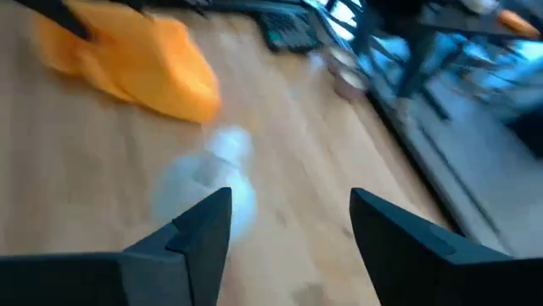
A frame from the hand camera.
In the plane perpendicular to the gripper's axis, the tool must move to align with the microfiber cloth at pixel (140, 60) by 182 mm to the left and 42 mm up.
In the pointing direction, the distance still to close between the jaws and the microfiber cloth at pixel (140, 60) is 280 mm.
